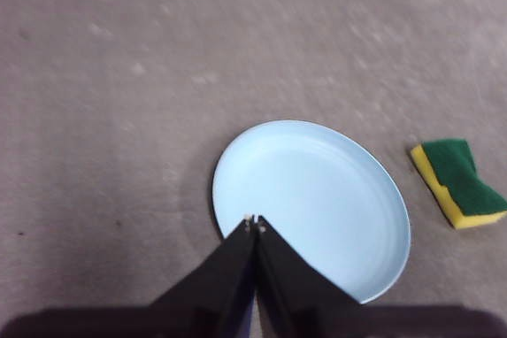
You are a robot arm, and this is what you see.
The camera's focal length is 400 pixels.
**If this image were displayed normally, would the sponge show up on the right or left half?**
right

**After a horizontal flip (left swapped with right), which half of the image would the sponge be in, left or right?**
left

